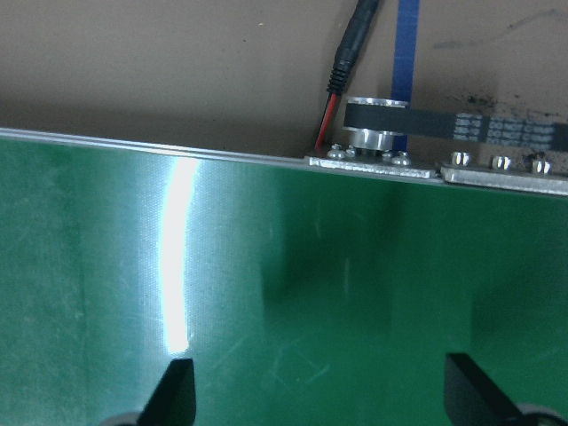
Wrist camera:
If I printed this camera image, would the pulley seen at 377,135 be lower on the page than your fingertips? no
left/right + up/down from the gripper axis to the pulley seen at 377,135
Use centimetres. 2.7 cm right, 9.0 cm up
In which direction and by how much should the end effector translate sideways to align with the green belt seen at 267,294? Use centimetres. 2.0 cm left
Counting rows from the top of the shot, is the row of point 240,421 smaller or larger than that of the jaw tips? larger
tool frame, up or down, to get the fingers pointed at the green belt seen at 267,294 up
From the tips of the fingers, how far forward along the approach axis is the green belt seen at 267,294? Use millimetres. 13 mm
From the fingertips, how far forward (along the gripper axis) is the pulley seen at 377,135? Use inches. 0.9 in
